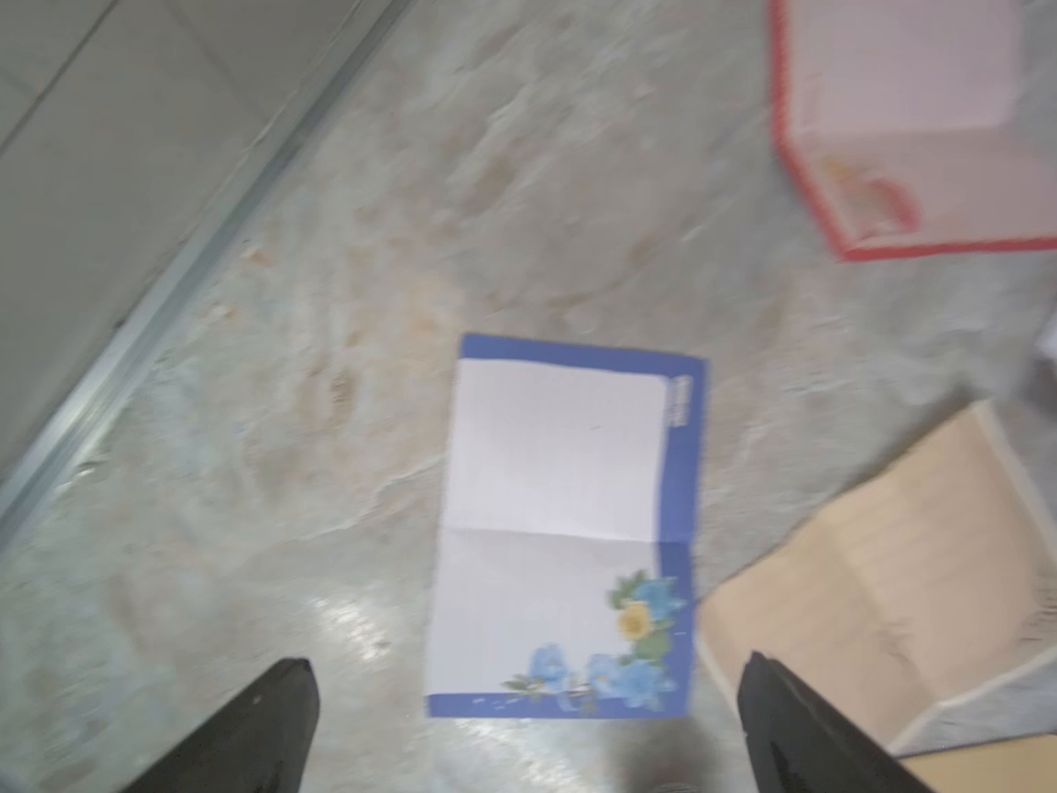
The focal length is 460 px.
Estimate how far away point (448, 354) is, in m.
0.22
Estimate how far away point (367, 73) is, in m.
0.21
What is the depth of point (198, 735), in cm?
6.8
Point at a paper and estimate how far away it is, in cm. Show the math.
Location: (925, 590)
Opposite edges: (830, 504), (943, 704)
Apparent size = sqrt((943 - 830)^2 + (704 - 504)^2) = 230 px
Actual size: about 11.8 cm
Depth = focal length * actual size / apparent size = 460 * 11.8 / 230 = 23.6 cm
